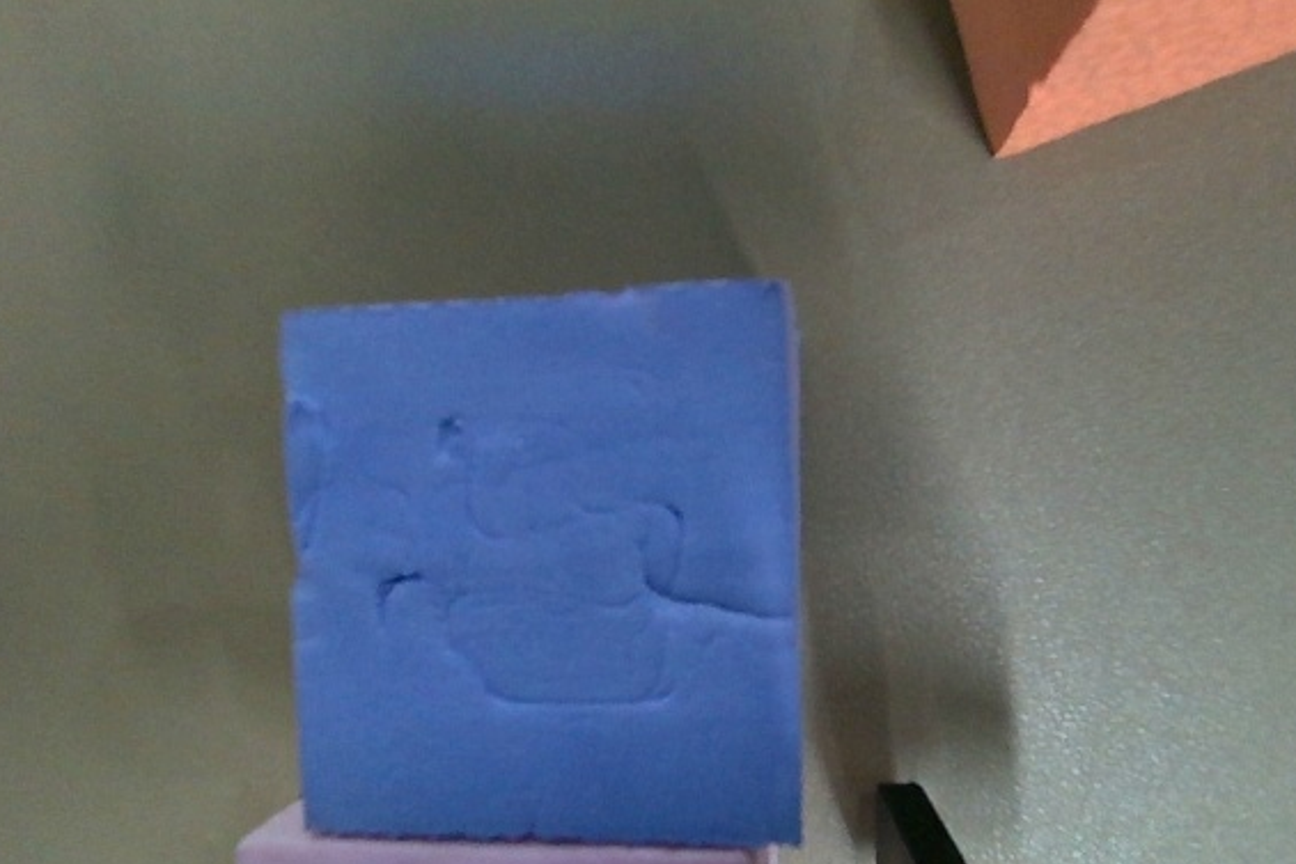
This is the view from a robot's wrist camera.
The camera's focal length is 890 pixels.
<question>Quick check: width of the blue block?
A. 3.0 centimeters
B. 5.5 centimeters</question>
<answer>B</answer>
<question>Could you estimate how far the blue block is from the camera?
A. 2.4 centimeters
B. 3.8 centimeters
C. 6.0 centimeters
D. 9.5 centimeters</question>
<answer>D</answer>
